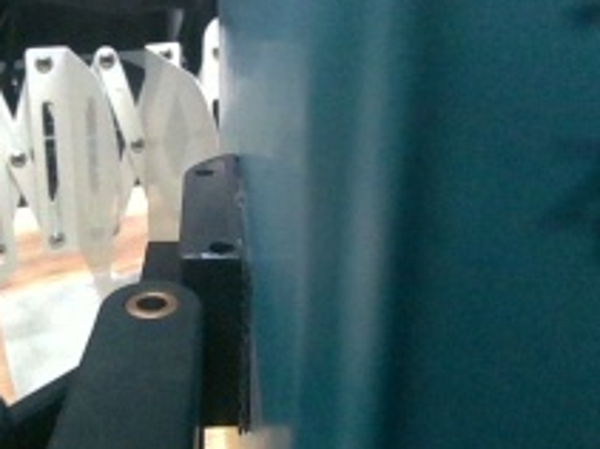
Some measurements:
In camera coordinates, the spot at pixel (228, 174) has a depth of 12.0cm.
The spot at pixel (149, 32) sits 128.1cm from the camera.
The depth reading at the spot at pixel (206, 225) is 9.9cm.
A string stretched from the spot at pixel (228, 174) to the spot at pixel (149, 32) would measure 126.9cm.
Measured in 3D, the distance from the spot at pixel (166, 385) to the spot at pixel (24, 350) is 30.5cm.
